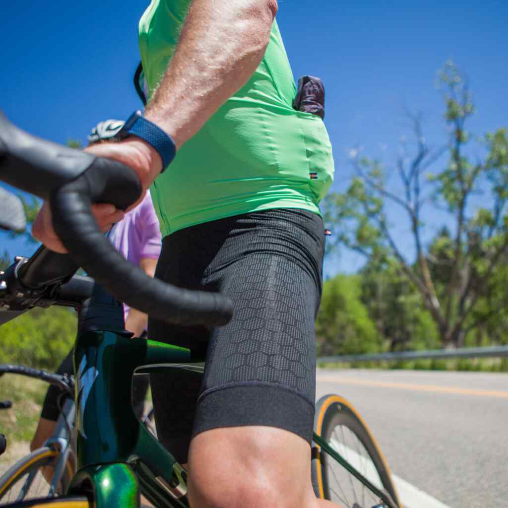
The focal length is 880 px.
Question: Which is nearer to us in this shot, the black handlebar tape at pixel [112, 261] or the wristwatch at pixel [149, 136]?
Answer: The black handlebar tape

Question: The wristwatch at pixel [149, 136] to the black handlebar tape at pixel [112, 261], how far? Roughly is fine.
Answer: About 20cm

